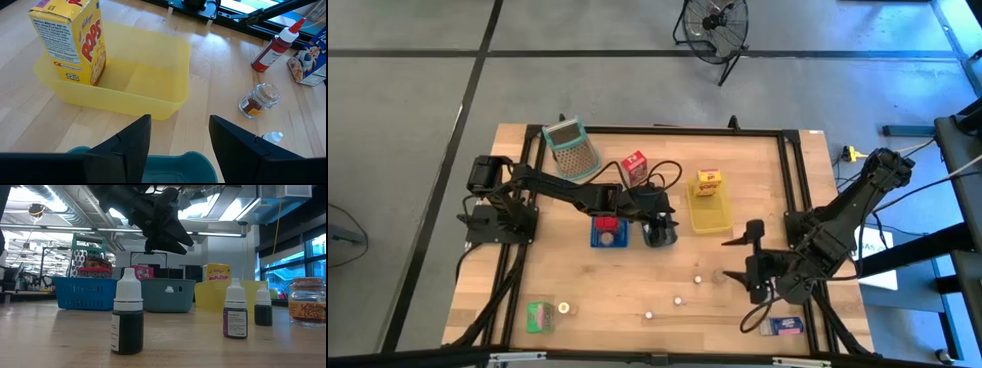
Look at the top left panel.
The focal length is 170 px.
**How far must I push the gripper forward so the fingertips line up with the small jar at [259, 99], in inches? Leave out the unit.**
5.5

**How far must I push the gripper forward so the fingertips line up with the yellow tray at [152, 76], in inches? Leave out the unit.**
7.7

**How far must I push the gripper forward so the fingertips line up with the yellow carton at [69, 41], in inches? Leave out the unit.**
3.2

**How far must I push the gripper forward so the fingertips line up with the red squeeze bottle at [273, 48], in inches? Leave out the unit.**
9.1

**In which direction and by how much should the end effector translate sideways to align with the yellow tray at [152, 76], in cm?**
left 3.2

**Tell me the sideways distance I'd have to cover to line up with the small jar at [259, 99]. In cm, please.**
right 13.7

